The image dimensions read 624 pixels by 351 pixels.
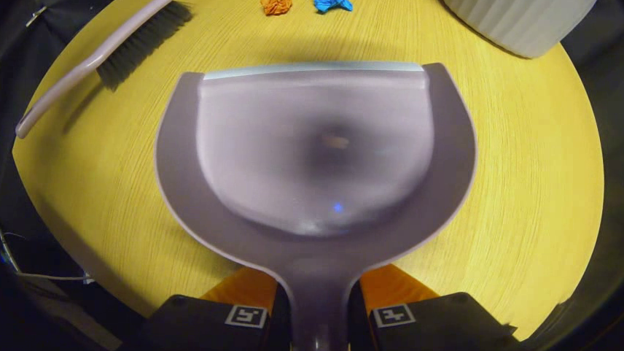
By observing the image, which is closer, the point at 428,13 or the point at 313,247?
the point at 313,247

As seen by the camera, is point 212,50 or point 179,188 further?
point 212,50

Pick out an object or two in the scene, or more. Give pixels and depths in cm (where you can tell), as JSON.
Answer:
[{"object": "orange paper wad", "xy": [277, 1], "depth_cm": 18.2}, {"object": "yellow desktop", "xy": [506, 187], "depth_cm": 14.4}, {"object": "thin cable", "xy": [51, 277]}, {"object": "small broom", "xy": [104, 58]}, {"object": "mauve dustpan", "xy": [317, 149], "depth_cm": 16.1}]

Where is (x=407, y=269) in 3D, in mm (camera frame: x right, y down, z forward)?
(64, 75, 140)

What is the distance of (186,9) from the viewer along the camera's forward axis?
0.19 metres

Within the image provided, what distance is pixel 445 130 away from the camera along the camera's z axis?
14.4cm

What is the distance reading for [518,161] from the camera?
0.480 ft

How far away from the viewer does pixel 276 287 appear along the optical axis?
101 mm

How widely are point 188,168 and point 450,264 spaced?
204 mm

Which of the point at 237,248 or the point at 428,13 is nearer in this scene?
the point at 237,248

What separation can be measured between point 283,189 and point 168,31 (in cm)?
25.8

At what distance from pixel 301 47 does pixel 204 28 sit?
0.425 feet

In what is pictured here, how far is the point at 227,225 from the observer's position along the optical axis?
5.48 inches

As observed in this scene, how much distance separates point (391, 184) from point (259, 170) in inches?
3.64

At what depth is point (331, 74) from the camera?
0.518ft

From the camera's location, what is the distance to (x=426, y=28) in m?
0.18

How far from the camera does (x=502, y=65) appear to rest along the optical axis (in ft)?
0.55

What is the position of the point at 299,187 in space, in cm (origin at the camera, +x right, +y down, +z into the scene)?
(-0.9, 1.0, 15.8)
